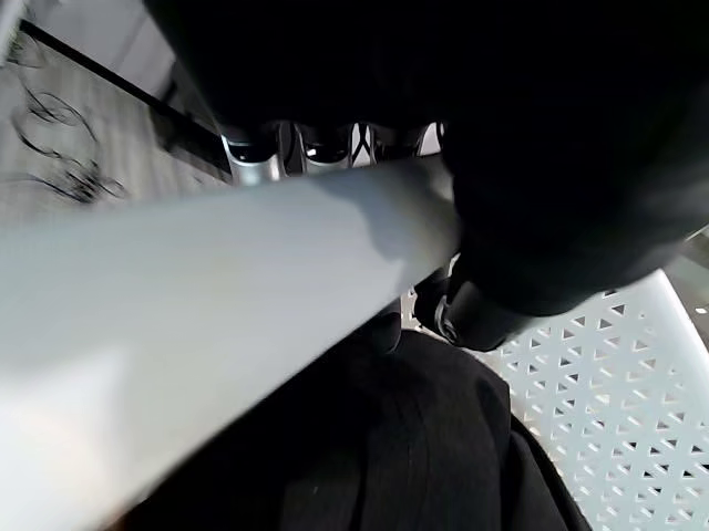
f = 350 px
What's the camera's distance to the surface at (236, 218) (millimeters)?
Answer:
62
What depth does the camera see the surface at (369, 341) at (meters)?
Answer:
0.109
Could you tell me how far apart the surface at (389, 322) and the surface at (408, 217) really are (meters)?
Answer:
0.039
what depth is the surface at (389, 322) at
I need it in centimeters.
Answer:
11.2
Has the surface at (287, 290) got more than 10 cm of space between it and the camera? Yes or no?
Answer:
No.
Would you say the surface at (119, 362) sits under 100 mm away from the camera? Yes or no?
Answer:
Yes.
